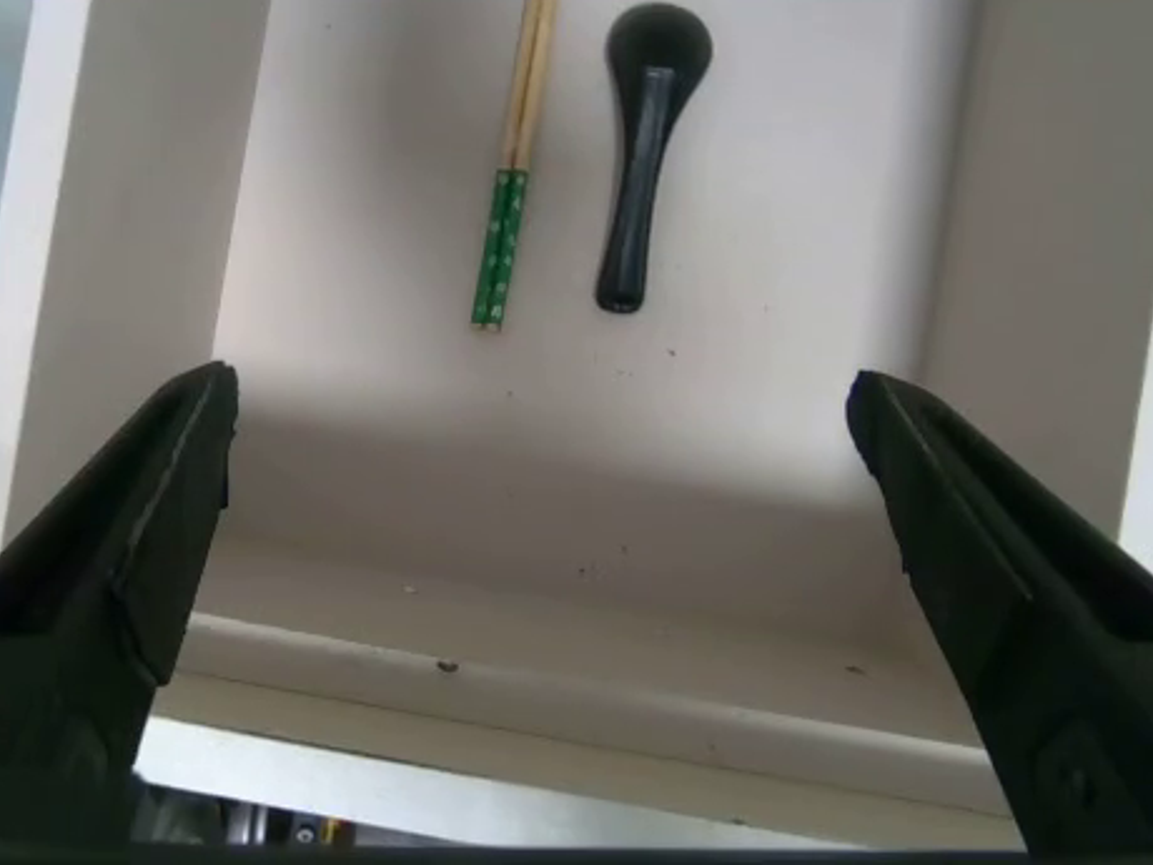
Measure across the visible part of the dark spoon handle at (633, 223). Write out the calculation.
True size ≈ 10.5 cm
Edges: (616, 312), (665, 68)
Size in pixels = √((665 − 616)² + (312 − 68)²) = 249 px
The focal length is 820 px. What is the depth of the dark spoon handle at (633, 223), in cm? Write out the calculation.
Distance from the camera = focal length × true size ÷ size in pixels = 820 × 10.5 ÷ 249 = 34.6 cm
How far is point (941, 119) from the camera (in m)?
0.344
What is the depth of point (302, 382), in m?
0.381
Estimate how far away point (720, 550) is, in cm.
36.8
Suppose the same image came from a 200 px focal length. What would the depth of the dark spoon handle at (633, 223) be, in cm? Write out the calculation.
Distance from the camera = focal length × true size ÷ size in pixels = 200 × 10.5 ÷ 249 = 8.4 cm
